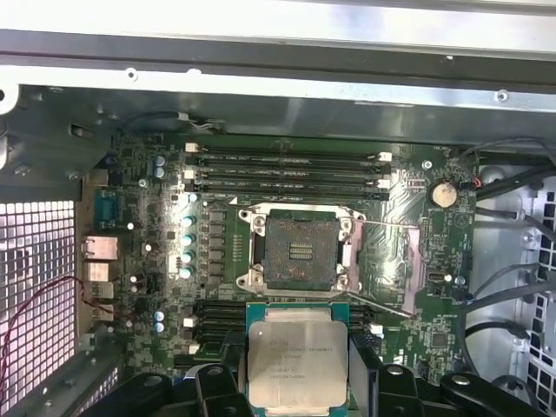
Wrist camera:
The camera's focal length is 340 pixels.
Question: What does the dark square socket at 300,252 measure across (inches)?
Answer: About 2.3 inches across.

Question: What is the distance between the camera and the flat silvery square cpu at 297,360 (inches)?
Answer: Roughly 5.7 inches.

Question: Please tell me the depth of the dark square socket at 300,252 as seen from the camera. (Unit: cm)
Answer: 28.1 centimetres, roughly.

